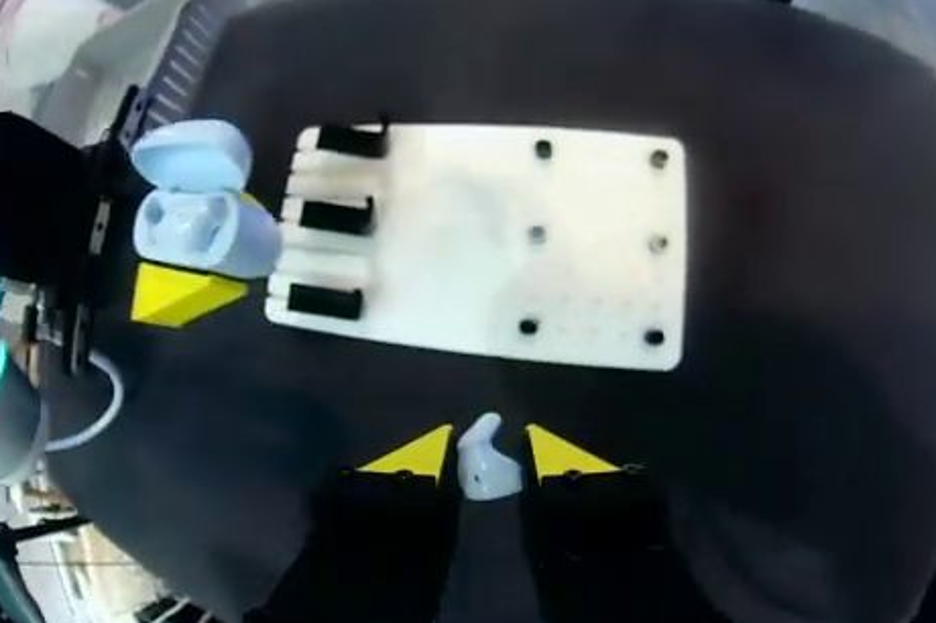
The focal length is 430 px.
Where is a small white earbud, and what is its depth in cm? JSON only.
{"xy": [483, 463], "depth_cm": 9.3}
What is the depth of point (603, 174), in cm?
28.0
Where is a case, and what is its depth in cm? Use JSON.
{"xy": [206, 224], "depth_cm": 10.1}
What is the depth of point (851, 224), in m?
0.256
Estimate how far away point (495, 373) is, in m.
0.274
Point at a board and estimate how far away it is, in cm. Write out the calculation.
Pixel: (491, 241)
Endpoints: (473, 353), (491, 128)
Apparent size = sqrt((491 - 473)^2 + (353 - 128)^2) = 226 px
Real size ≈ 15.7 cm
Distance from the camera = focal length * real size / apparent size = 430 * 15.7 / 226 = 29.9 cm
